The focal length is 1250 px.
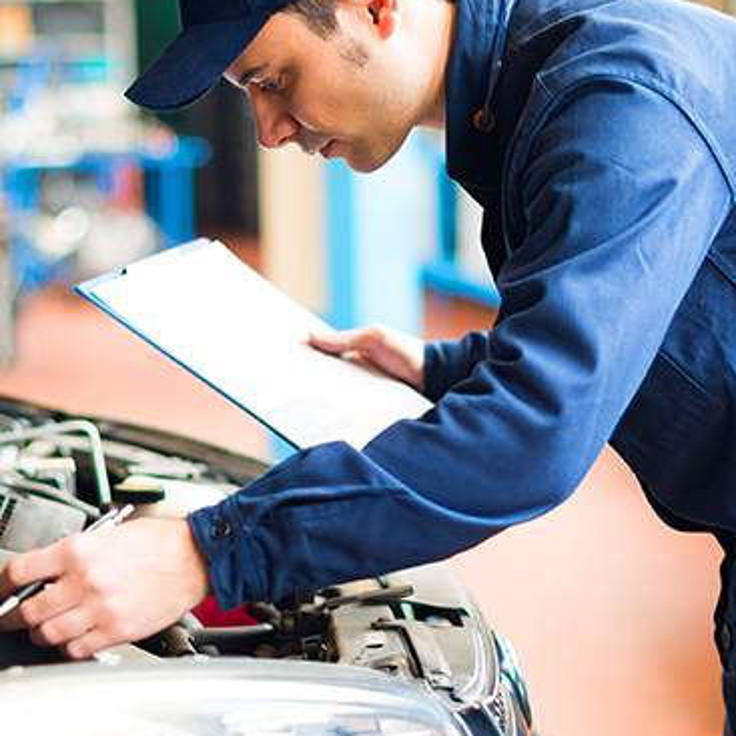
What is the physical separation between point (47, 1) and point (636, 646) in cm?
1136

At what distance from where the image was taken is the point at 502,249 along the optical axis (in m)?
1.37

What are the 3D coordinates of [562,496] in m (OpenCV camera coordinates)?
(0.15, 0.10, 0.96)

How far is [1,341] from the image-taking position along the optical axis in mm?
6416

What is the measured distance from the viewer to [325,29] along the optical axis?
1149 mm

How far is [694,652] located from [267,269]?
83.2 inches

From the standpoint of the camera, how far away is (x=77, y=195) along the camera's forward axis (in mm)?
10335

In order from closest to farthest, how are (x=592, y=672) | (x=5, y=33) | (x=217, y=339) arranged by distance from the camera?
1. (x=217, y=339)
2. (x=592, y=672)
3. (x=5, y=33)

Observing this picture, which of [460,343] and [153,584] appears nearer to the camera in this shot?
[153,584]

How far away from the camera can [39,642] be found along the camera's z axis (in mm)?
965

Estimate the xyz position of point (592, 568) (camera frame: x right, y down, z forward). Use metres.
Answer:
(0.65, 0.58, 3.60)

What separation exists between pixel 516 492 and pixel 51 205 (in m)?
9.67

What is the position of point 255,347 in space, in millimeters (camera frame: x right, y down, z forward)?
(-130, -23, 1442)

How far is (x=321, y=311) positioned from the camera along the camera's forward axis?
4.24 metres

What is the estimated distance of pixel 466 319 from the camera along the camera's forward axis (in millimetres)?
7701

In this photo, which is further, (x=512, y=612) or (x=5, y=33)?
(x=5, y=33)

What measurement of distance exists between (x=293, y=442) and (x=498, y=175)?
344mm

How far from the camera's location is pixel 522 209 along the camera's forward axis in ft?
3.69

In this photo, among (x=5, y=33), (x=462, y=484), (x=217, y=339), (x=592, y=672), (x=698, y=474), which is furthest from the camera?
(x=5, y=33)

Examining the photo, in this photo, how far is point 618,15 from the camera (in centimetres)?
109

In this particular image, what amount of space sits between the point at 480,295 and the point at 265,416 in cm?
631

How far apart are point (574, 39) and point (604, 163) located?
0.17m

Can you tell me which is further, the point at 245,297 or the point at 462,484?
the point at 245,297
